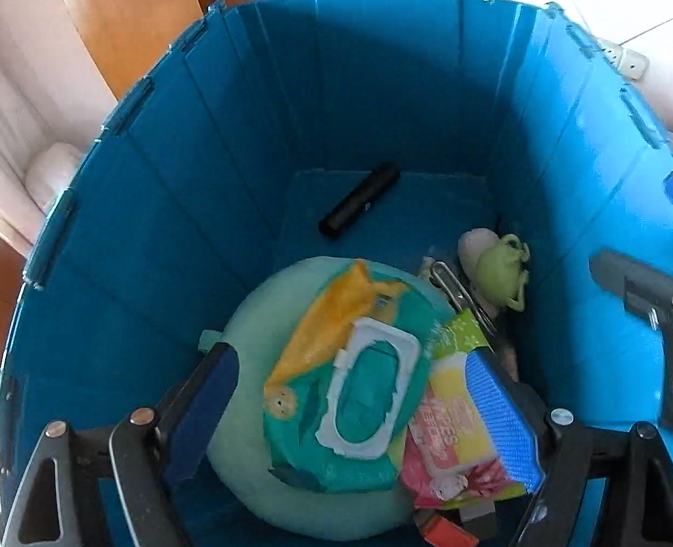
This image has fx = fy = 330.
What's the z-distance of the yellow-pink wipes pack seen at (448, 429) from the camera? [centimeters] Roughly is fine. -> The yellow-pink wipes pack seen at (448, 429) sits about 23 centimeters away.
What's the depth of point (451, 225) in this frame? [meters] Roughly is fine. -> Estimated at 0.45 meters.
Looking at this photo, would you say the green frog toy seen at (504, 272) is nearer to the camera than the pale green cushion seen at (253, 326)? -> no
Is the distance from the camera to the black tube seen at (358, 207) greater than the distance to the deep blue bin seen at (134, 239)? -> yes
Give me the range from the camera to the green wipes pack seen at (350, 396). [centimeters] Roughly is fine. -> 21 centimeters.
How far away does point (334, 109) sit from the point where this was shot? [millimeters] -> I'd say 416 millimeters.
